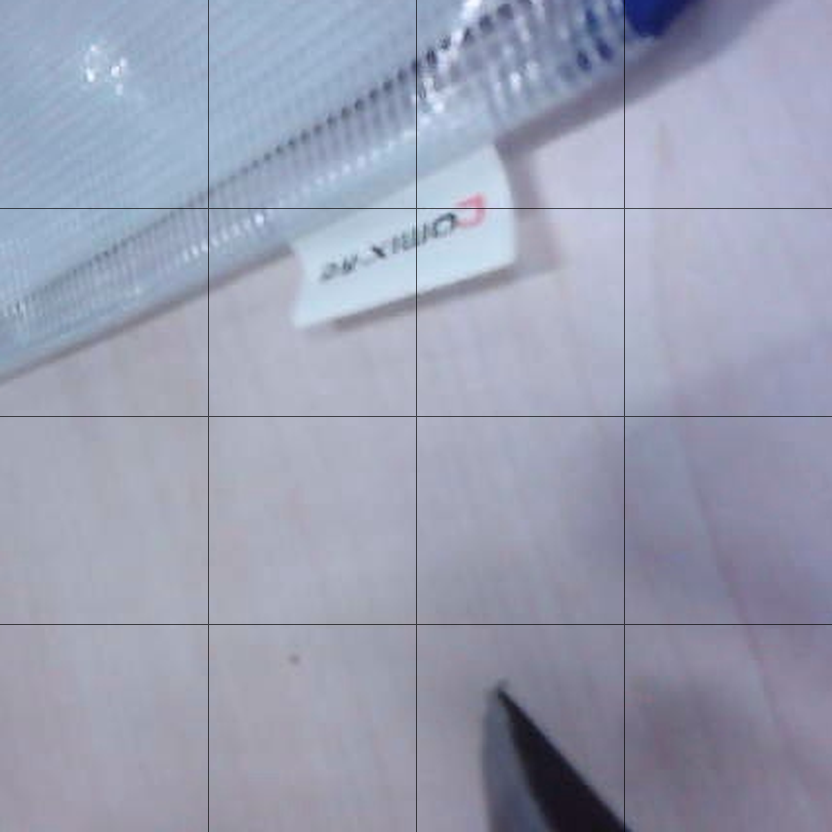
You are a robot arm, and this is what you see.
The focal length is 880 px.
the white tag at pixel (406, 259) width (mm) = 16
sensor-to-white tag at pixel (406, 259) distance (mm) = 129
